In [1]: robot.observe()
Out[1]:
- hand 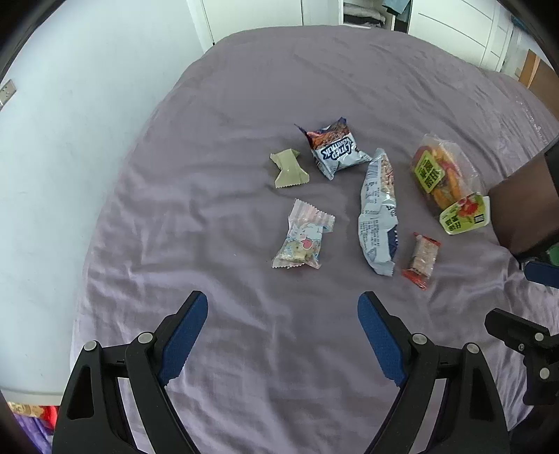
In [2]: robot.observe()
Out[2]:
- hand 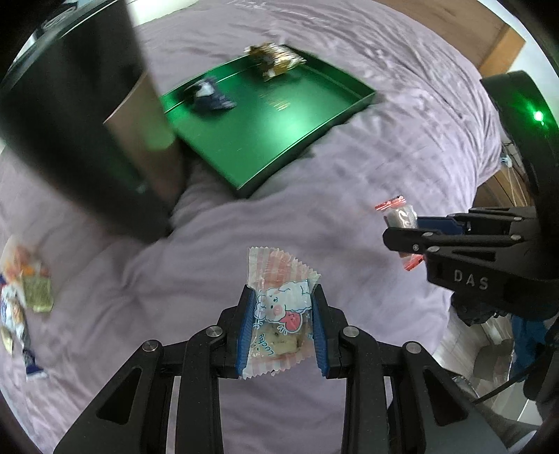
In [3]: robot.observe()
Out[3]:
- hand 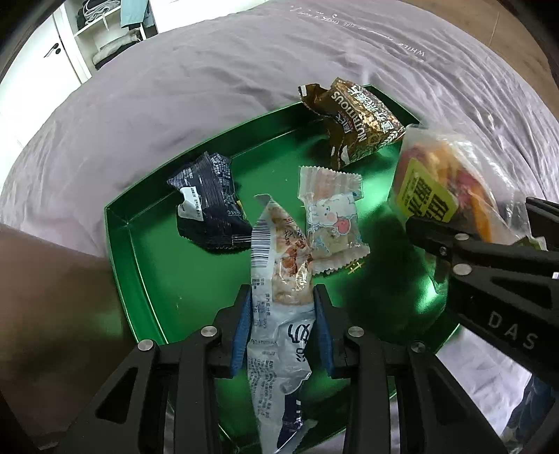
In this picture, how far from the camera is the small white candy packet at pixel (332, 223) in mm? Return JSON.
{"result_mm": 132}
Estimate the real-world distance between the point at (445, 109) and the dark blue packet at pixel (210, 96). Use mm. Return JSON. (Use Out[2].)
{"result_mm": 504}
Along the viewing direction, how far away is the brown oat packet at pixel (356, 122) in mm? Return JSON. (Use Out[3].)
{"result_mm": 143}
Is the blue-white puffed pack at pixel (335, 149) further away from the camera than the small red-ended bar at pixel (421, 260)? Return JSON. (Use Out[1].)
{"result": true}
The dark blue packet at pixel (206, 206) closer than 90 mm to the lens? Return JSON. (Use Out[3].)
{"result": false}
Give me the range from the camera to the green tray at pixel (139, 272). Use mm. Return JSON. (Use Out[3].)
{"result_mm": 144}
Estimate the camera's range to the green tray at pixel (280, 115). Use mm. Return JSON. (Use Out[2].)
{"result_mm": 274}
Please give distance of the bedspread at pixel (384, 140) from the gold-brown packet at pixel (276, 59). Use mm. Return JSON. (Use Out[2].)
{"result_mm": 218}
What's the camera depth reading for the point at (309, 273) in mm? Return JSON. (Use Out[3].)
{"result_mm": 111}
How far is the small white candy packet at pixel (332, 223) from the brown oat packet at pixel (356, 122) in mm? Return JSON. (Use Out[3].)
{"result_mm": 84}
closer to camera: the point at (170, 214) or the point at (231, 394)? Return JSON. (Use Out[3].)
{"result": "point at (231, 394)"}
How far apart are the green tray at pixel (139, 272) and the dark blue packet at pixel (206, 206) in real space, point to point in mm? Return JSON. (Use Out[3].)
{"result_mm": 83}
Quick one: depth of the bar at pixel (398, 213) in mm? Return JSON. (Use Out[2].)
{"result_mm": 156}
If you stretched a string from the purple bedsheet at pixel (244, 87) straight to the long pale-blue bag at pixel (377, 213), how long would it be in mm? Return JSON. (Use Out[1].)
{"result_mm": 317}
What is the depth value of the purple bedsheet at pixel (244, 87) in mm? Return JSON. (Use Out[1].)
{"result_mm": 316}
